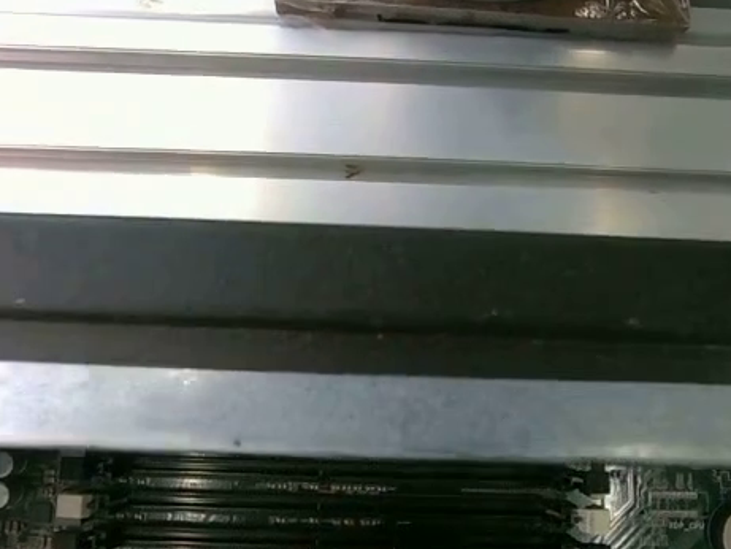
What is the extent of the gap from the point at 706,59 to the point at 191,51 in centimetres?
20.1

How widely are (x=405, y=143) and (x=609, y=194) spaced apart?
80mm

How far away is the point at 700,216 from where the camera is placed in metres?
0.233

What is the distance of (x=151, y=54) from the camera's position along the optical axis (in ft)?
0.810

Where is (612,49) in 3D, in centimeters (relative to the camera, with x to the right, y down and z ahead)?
(9.7, -8.8, 24.7)

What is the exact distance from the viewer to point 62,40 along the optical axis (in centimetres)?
24.8

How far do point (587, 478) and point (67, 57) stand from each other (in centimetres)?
23.7

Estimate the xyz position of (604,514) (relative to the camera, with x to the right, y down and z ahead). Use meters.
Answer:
(0.068, 0.068, 0.171)

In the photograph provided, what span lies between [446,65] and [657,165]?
89mm

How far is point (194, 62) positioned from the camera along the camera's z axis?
0.247 meters

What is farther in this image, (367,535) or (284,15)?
(284,15)

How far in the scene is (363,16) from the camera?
247mm

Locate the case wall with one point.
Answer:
(394, 399)

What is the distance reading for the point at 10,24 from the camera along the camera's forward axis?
24.9 centimetres

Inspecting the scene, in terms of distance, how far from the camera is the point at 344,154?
239 millimetres

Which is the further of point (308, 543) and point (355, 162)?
point (355, 162)

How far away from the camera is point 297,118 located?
0.242 metres
